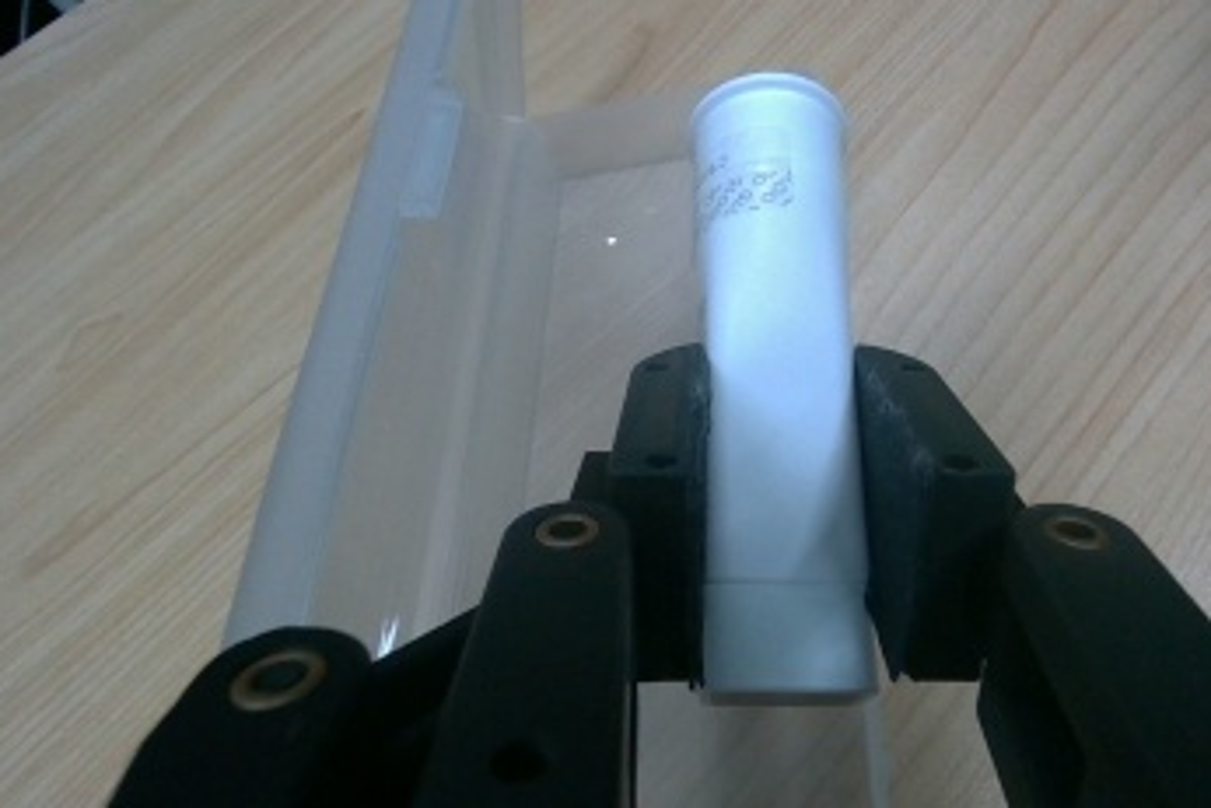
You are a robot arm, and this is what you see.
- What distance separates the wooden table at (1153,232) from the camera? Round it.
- 6 inches
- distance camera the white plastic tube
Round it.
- 4 inches
